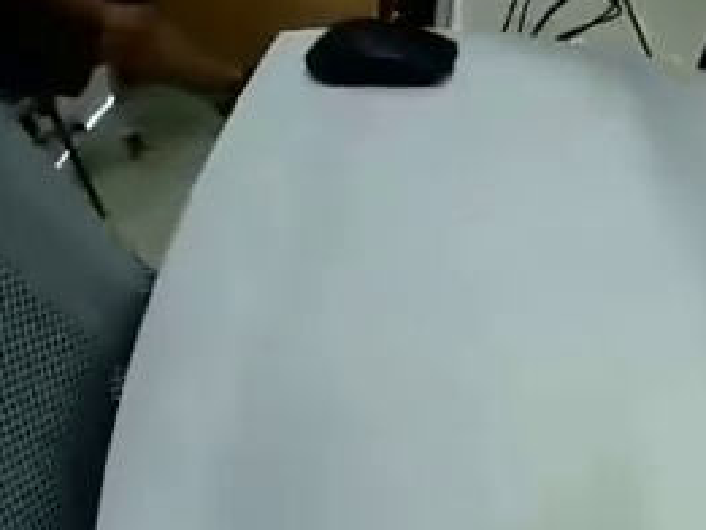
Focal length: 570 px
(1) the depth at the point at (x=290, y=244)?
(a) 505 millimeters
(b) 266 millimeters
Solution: b
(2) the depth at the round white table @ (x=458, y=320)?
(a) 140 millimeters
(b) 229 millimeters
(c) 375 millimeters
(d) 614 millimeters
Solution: b
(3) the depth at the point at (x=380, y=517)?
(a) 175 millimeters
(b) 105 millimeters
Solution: a
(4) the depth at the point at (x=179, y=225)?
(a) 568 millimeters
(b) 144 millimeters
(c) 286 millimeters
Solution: c
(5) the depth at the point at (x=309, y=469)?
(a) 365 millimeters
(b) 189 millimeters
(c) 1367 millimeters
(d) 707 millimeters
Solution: b
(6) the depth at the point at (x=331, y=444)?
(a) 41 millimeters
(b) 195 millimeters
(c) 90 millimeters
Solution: b
